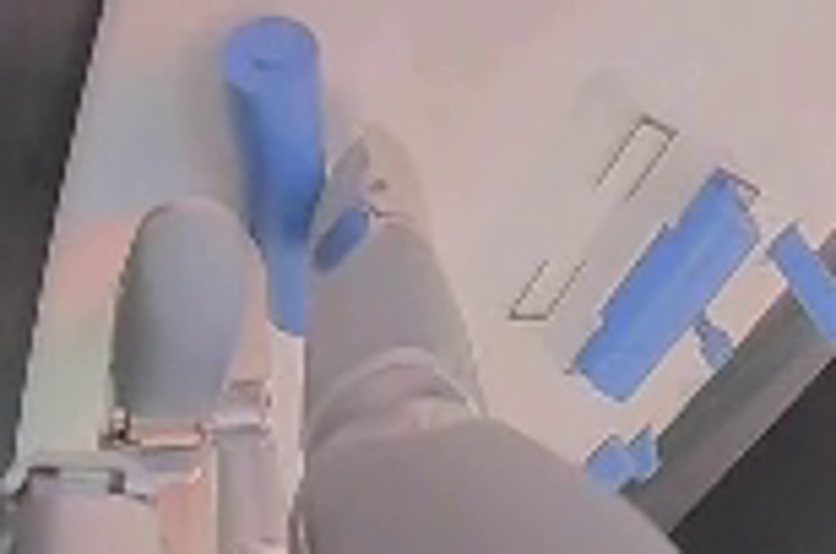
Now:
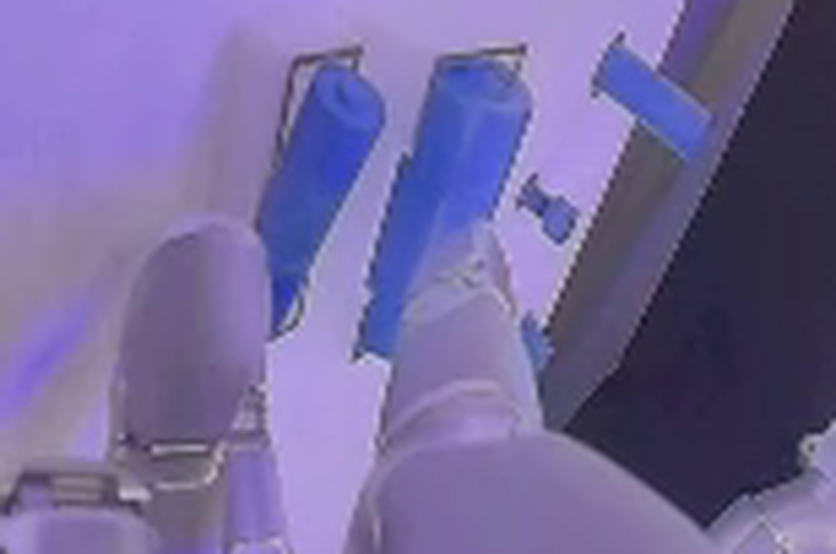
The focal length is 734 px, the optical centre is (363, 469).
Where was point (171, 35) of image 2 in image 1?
[579, 42]
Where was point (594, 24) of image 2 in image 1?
[785, 197]
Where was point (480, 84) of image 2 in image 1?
[736, 192]
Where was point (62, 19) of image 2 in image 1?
out of view
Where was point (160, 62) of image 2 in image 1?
[565, 57]
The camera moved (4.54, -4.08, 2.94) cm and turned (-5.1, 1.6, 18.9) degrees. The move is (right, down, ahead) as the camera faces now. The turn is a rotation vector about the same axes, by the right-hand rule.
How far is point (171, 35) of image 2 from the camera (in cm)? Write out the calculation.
Match in image 1: (579, 42)
Lens distortion: too large to triangulate
Depth by eye ≈ 10.9 cm
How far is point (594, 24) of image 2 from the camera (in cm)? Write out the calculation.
Match in image 1: (785, 197)
Lens distortion: too large to triangulate
Depth by eye ≈ 23.5 cm
